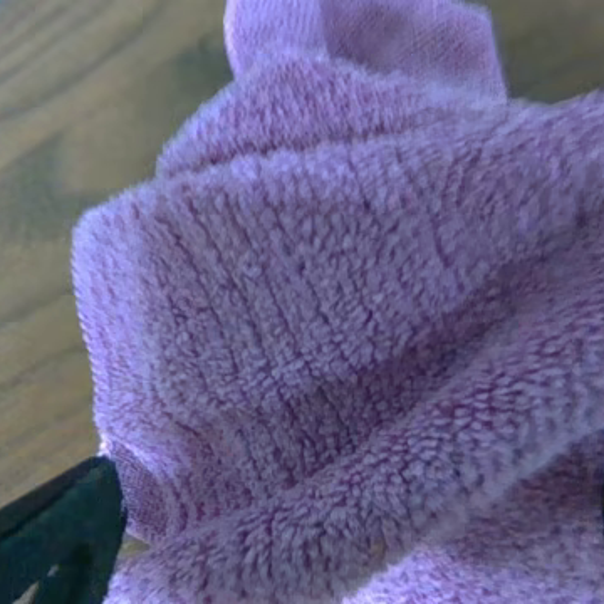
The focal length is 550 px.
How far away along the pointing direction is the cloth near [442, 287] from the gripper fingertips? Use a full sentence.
Counting only the direction the gripper points, the cloth near [442, 287] is ahead of the jaw tips by 1.8 centimeters.
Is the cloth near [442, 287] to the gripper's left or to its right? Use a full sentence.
Relative to my fingers, the cloth near [442, 287] is on my right.
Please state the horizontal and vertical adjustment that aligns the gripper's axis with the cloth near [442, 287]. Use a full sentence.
To line the gripper up with the cloth near [442, 287] in its own frame, it should move 1.6 centimeters right and 3.3 centimeters up.
